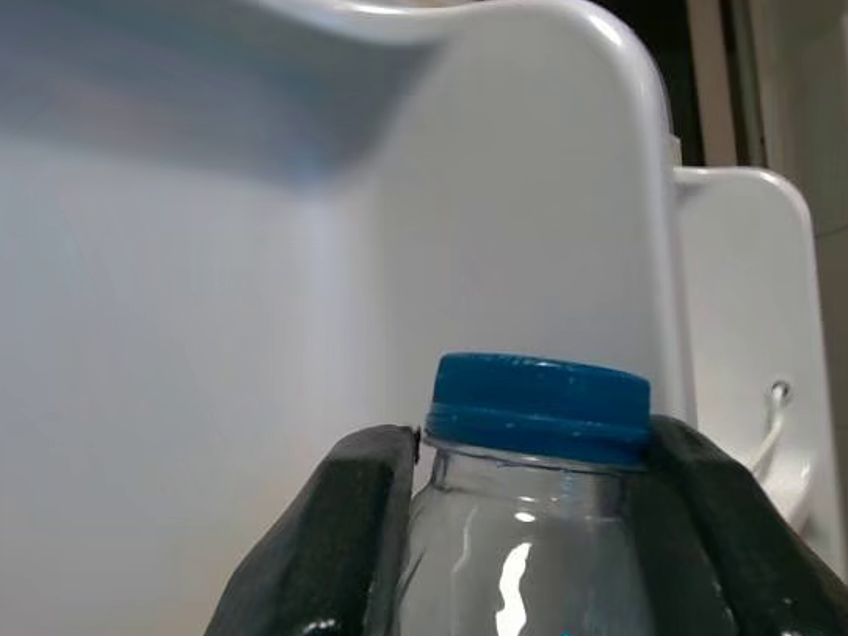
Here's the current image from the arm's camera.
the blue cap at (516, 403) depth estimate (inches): 3
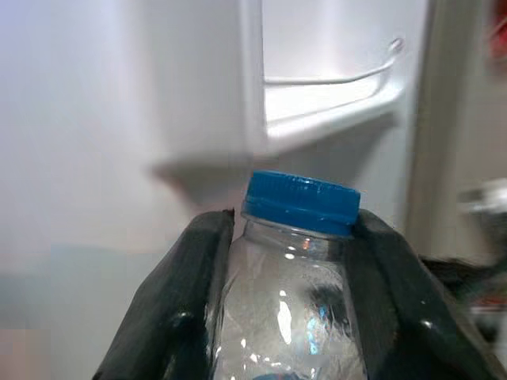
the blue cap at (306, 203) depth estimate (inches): 3
